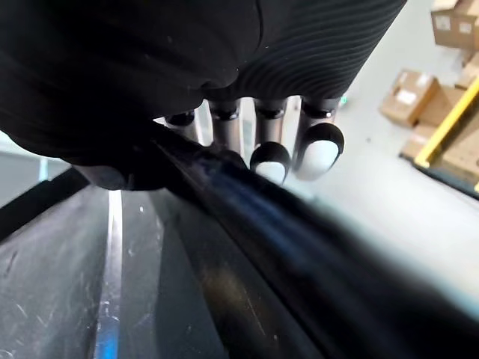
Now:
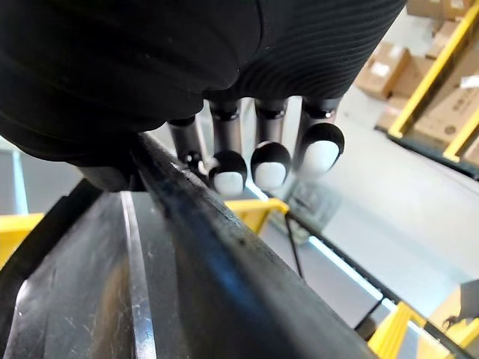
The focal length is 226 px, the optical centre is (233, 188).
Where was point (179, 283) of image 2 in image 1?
on the gripper
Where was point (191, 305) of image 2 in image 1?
on the gripper
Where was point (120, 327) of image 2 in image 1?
on the gripper
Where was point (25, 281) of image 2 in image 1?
out of view
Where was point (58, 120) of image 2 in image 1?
on the gripper
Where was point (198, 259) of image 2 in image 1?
on the gripper
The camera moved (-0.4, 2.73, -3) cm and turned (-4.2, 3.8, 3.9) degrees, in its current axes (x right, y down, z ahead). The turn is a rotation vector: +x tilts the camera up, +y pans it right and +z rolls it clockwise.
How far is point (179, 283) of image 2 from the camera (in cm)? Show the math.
Match in image 1: it moves with the camera, so can't triangulate
Depth by eye ≈ 6.6 cm
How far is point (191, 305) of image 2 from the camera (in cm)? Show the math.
Match in image 1: it moves with the camera, so can't triangulate
Depth by eye ≈ 6.1 cm
